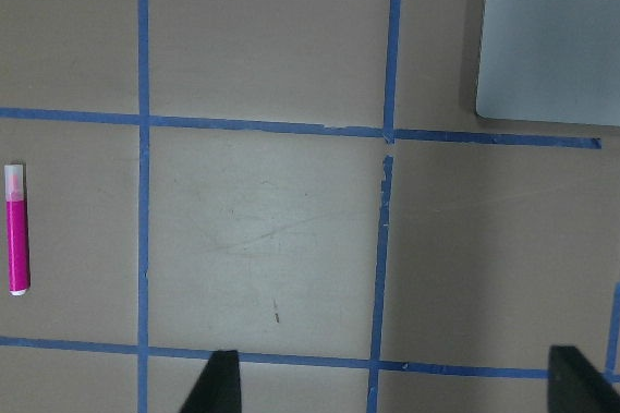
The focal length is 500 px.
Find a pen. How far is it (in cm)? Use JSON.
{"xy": [14, 229], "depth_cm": 49.4}
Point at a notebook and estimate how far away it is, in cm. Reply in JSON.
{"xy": [590, 16], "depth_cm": 45.9}
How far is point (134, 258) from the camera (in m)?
0.50
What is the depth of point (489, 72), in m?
0.47
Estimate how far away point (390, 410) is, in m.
0.52
